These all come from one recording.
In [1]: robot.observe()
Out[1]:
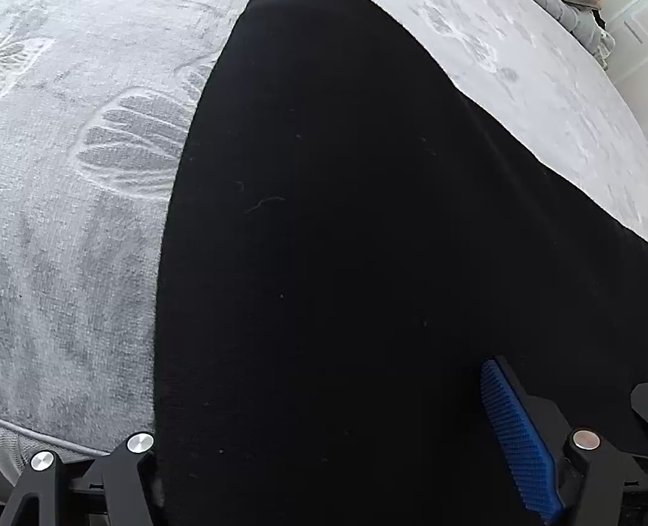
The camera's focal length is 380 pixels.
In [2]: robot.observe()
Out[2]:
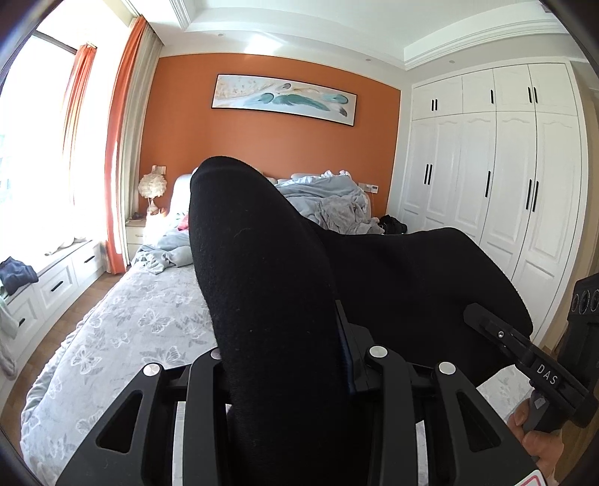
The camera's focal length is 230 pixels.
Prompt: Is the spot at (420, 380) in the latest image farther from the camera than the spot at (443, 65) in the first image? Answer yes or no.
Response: no

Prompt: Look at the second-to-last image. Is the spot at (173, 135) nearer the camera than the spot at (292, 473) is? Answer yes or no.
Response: no

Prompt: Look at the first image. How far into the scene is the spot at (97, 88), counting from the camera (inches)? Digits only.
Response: 5

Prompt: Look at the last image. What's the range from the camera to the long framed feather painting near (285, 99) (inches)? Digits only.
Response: 75

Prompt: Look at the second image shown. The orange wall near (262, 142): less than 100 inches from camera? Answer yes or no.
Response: yes

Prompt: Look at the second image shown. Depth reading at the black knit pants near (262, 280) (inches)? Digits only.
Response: 3

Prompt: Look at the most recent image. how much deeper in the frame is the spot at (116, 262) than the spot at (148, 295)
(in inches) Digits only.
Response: 30

